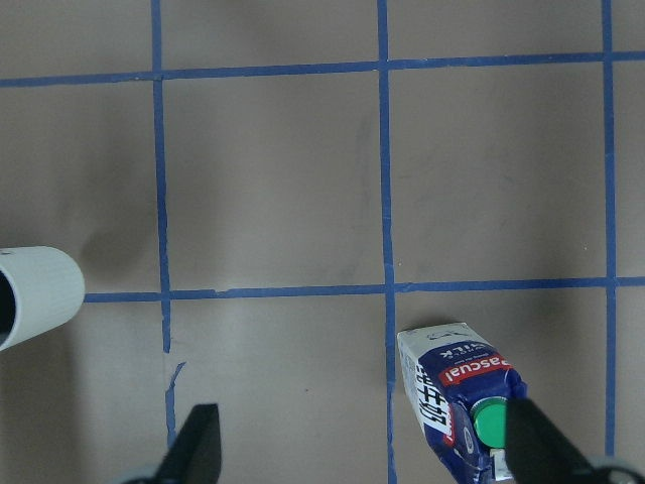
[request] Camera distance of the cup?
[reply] The depth is 40.7cm.
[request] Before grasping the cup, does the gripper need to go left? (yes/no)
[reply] yes
